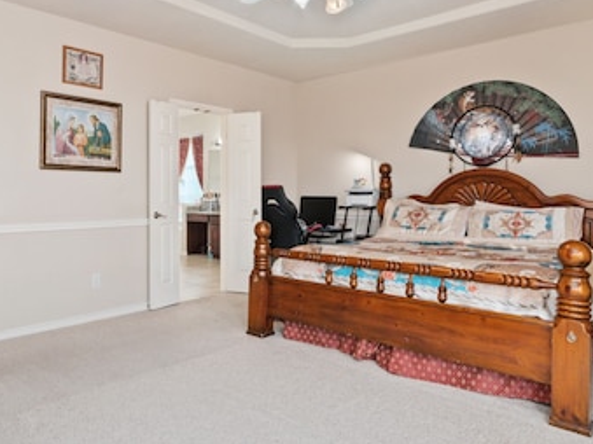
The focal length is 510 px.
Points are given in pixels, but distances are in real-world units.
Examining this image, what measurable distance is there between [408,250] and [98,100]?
2.83 meters

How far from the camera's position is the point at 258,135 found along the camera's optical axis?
547 centimetres

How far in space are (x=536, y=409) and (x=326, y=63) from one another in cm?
396

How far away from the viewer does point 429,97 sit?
549cm

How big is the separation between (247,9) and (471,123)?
97.8 inches

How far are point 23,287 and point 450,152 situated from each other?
4166 millimetres

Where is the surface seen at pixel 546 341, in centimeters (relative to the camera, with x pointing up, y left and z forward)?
(-60, -124, 288)

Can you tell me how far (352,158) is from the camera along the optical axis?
19.8 ft

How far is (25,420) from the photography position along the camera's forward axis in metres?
2.36

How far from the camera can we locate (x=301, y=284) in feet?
12.5

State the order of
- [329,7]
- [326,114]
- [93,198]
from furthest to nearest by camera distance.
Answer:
1. [326,114]
2. [93,198]
3. [329,7]

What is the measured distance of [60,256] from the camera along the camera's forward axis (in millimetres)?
3983

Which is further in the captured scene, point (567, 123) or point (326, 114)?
point (326, 114)

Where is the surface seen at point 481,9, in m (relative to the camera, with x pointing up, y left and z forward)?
(1.73, -1.46, 4.34)

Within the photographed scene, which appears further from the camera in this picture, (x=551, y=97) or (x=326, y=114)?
(x=326, y=114)

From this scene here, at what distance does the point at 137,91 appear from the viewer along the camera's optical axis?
4.51 m

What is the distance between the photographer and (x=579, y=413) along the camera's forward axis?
2697 millimetres

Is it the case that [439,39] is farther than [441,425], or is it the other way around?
[439,39]

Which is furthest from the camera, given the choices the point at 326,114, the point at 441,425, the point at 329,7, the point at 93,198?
the point at 326,114

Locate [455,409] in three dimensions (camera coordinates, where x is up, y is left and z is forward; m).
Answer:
(-0.96, -0.79, 2.87)

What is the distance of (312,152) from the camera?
6.37m

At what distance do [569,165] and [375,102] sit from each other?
6.45 ft

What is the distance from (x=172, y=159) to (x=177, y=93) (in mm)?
684
